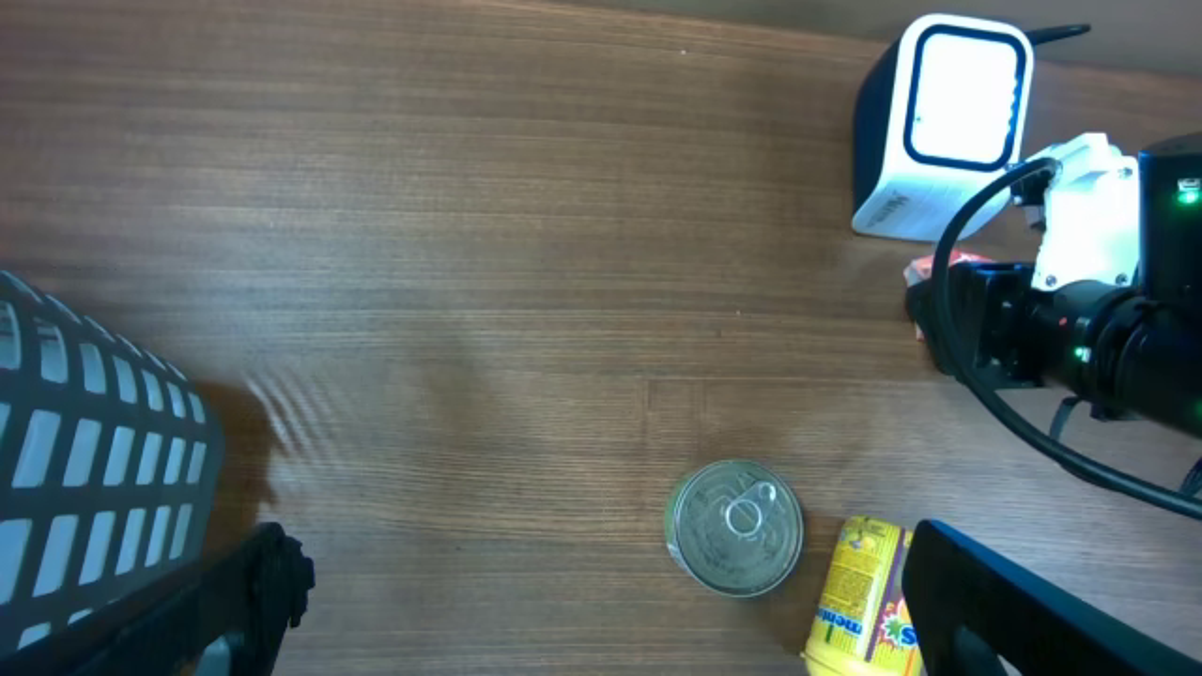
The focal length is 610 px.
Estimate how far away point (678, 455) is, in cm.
38.3
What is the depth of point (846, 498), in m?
0.39
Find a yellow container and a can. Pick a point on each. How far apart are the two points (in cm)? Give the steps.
Yellow container: at (861, 645), depth ≈ 31.7 cm
Can: at (733, 517), depth ≈ 34.6 cm
Difference across the image ≈ 8.5 cm
Depth difference = 34.6 - 31.7 = 2.9 cm
Straight-line distance = √(difference across the image² + depth difference²) = √(8.5² + 2.9²) = 9.0 cm
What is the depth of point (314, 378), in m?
0.37
